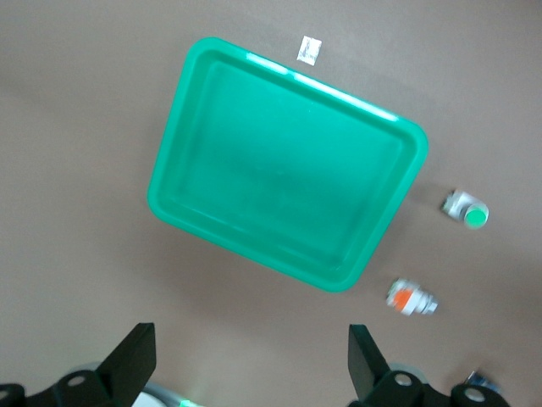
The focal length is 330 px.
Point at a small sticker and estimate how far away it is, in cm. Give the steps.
Location: (310, 50)
Endpoints: (305, 62), (313, 38)
Apparent size = sqrt((313 - 305)^2 + (62 - 38)^2) = 25 px
Real size: about 3.0 cm
Depth = focal length * real size / apparent size = 330 * 3.0 / 25 = 39.6 cm
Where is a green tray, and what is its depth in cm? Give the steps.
Location: (284, 199)
Endpoints: (167, 120), (393, 217)
Apparent size = sqrt((393 - 167)^2 + (217 - 120)^2) = 246 px
Real size: about 33.7 cm
Depth = focal length * real size / apparent size = 330 * 33.7 / 246 = 45.2 cm
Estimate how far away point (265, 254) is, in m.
0.502
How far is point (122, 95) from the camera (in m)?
0.469
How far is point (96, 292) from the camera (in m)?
0.595
